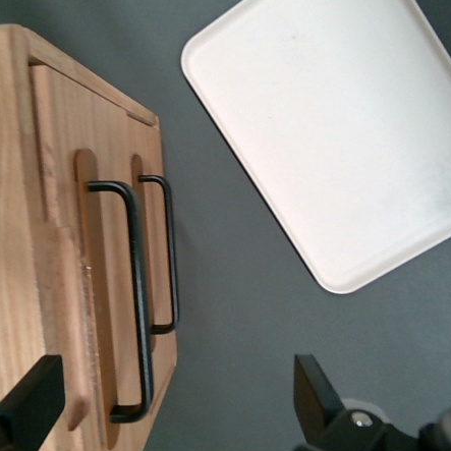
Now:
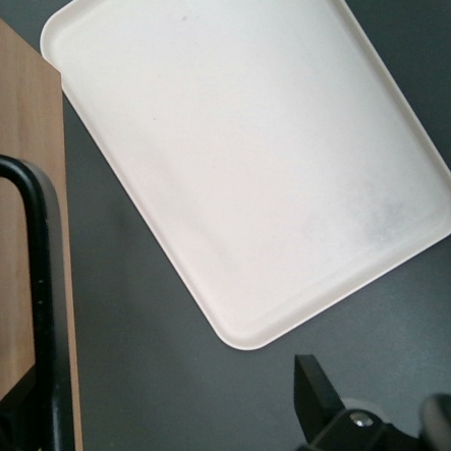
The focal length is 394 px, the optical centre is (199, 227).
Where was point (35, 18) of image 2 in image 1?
[176, 40]
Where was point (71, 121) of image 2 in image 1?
[204, 121]
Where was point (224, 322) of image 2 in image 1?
[322, 272]
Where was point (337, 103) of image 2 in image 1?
[417, 101]
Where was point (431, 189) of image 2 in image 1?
out of view
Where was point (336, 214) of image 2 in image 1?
[413, 189]
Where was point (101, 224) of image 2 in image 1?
[227, 198]
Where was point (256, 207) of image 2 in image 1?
[349, 184]
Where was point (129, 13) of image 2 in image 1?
[251, 34]
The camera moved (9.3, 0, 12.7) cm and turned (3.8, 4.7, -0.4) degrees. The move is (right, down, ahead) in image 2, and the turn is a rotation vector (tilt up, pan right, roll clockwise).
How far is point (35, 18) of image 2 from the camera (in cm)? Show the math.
Match in image 1: (176, 40)
Lens distortion: small
Corrected for the turn = (176, 40) rotated by (-3.8, -4.7, 0.4) degrees = (146, 70)
Disparity in x = 146 - 35 = 111 px
Pixels from centre = 146 - 199 = -53 px
Depth = (focal length × move right - pixels from centre × move ahead) / disparity = (394 × 9.3 - (-53) × 12.7) / 111 = (3664.2 - (-673.1)) / 111 = 4337.3 / 111 = 39.1 cm
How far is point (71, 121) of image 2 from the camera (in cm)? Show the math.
Match in image 1: (204, 121)
Lens distortion: small
Corrected for the turn = (204, 121) rotated by (-3.8, -4.7, 0.4) degrees = (172, 148)
Disparity in x = 172 - 71 = 101 px
Pixels from centre = 172 - 199 = -27 px
Depth = (focal length × move right - pixels from centre × move ahead) / disparity = (394 × 9.3 - (-27) × 12.7) / 101 = (3664.2 - (-342.9)) / 101 = 4007.1 / 101 = 39.7 cm
